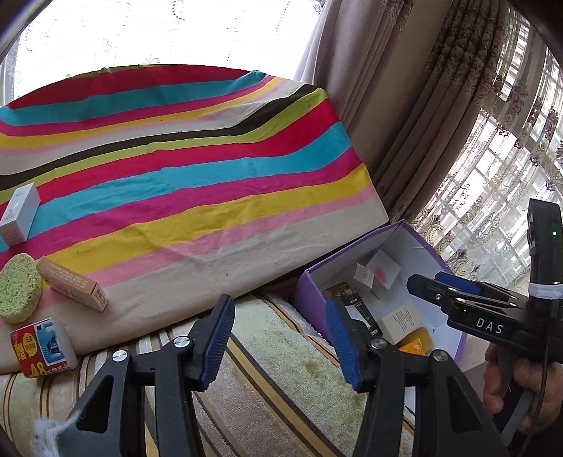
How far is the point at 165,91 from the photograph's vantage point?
1.492 ft

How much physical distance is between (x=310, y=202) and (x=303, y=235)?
82 millimetres

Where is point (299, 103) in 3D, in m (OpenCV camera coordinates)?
(0.043, -0.294, 0.459)

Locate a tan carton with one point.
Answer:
(72,288)

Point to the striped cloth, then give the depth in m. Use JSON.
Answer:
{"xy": [196, 180], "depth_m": 0.298}

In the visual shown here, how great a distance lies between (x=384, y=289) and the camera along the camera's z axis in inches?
14.52

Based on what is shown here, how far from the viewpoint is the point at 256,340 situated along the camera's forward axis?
15.1 centimetres

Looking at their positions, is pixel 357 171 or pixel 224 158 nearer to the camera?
pixel 224 158

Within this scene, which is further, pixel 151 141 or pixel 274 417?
pixel 151 141

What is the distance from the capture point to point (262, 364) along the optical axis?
13.0 centimetres

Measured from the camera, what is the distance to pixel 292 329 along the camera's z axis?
0.182 meters

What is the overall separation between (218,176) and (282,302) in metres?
0.206

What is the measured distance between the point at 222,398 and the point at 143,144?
0.414 meters

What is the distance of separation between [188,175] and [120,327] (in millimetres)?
231

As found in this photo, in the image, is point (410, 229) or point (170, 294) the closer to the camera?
point (170, 294)

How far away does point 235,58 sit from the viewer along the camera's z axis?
0.531 m

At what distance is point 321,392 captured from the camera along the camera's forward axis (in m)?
0.115

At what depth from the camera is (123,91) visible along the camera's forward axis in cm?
37.7

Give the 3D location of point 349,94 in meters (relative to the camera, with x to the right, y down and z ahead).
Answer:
(0.172, -0.341, 0.467)

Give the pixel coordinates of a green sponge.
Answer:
(16,293)

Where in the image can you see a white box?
(19, 218)
